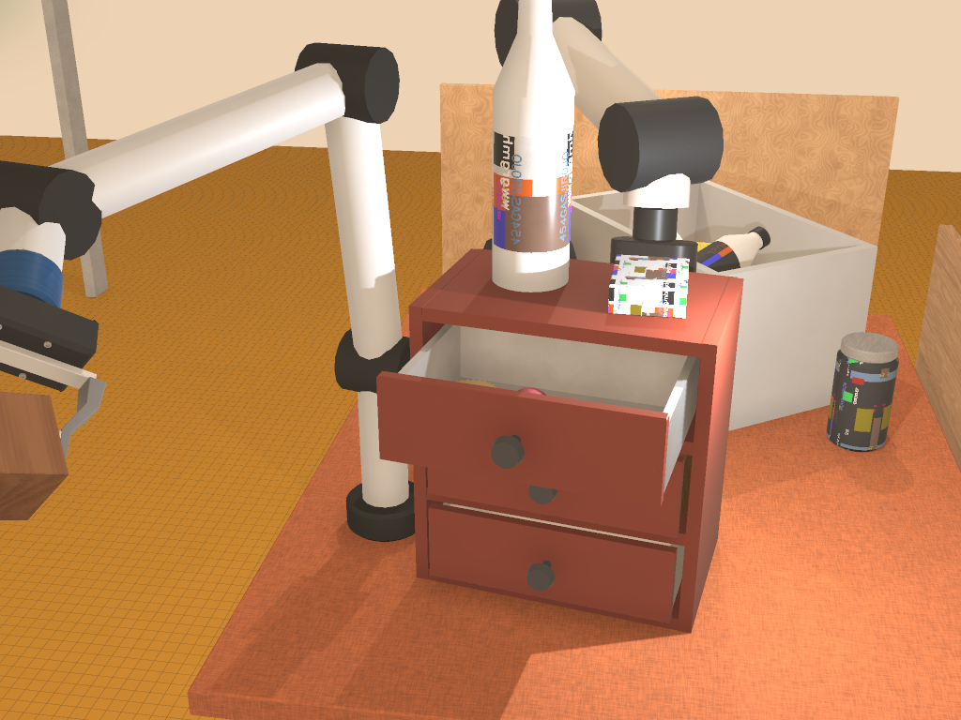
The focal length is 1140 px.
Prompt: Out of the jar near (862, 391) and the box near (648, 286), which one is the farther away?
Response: The jar

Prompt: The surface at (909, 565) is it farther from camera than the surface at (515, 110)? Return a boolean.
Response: True

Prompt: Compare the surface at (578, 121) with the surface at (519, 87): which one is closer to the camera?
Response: The surface at (519, 87)

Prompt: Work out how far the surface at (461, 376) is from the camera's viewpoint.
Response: Approx. 1.15 m

